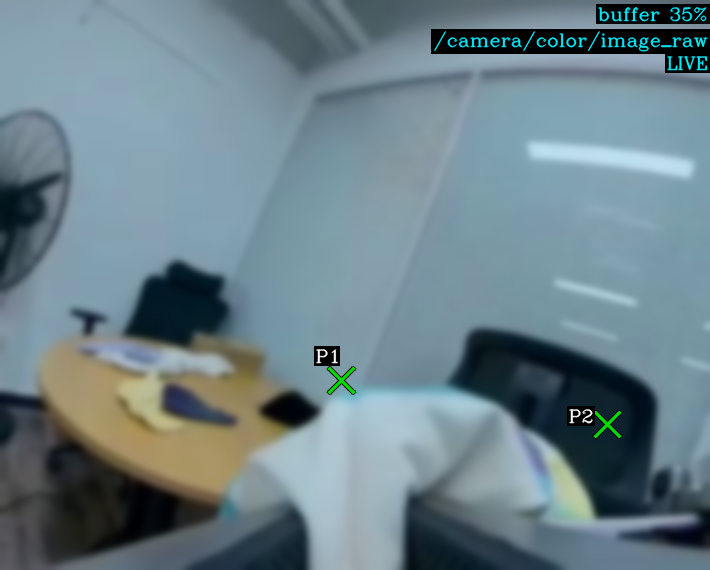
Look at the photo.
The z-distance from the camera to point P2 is 0.35 m.
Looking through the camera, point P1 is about 1.33 m away.
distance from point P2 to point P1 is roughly 1.07 m
